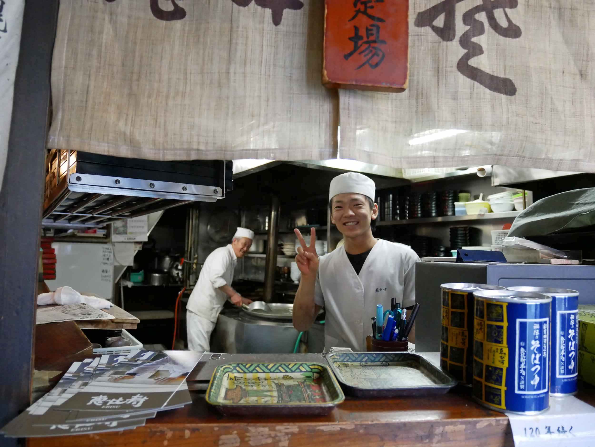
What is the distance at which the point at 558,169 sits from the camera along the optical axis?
120 cm

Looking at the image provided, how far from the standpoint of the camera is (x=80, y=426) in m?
0.76

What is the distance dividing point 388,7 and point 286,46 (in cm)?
30

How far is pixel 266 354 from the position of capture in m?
1.35

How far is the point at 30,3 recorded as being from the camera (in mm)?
967

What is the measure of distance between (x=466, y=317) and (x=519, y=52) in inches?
33.5

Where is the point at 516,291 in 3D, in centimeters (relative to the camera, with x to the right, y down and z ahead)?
(55, 17, 96)

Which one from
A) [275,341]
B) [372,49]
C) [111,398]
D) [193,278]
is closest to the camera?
[111,398]

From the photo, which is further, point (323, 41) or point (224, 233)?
point (224, 233)

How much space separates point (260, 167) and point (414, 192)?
2.18 meters

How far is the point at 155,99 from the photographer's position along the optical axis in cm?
105

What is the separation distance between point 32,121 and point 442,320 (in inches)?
46.9

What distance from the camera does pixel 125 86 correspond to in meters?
1.05

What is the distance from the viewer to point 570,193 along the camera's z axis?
74.3 inches

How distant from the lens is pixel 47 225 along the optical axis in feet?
11.8

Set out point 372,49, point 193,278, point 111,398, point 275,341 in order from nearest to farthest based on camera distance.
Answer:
1. point 111,398
2. point 372,49
3. point 275,341
4. point 193,278

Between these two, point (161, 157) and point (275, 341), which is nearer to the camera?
point (161, 157)

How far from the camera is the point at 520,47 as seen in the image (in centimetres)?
120

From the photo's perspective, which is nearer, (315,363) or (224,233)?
(315,363)

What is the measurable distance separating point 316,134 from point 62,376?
0.99 m

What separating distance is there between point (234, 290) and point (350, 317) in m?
2.90

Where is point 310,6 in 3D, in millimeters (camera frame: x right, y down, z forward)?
(39, -647, 1137)

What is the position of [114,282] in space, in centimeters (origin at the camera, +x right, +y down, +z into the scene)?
(-261, 84, 545)
